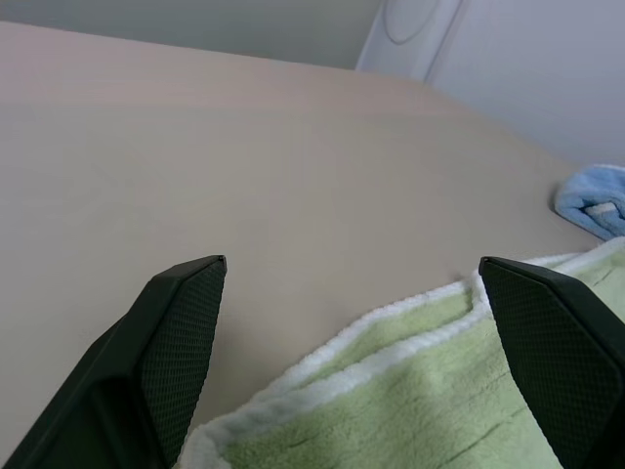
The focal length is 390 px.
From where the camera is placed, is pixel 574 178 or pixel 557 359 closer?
pixel 557 359

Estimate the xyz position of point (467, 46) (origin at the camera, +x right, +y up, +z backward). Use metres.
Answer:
(0.314, 0.385, -0.766)

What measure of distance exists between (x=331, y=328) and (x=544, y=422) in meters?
0.11

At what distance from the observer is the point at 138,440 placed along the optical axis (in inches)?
2.43

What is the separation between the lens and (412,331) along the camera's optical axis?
0.19 metres

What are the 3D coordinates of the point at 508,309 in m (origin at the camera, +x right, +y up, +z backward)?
(0.047, -0.018, -0.091)

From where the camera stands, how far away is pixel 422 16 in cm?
79.1

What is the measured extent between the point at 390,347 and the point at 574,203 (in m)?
0.33

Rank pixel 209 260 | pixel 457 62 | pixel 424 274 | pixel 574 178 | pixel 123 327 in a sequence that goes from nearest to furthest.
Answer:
pixel 123 327 < pixel 209 260 < pixel 424 274 < pixel 574 178 < pixel 457 62

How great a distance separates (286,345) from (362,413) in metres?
0.04

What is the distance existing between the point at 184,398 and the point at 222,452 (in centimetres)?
5.4

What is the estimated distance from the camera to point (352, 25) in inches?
32.80

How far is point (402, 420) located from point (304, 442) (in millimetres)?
41

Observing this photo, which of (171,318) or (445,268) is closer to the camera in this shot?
(171,318)

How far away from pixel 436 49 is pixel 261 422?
2.801 ft

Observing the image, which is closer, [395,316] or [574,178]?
[395,316]

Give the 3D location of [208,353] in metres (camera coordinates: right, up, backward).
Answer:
(-0.025, -0.028, -0.090)

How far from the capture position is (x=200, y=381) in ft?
0.27

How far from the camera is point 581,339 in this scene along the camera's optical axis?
0.07 m

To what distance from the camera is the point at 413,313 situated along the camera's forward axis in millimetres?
203

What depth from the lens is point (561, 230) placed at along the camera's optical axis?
14.55 inches

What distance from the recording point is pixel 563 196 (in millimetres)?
395

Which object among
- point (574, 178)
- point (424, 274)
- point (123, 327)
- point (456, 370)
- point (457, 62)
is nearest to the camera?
point (123, 327)
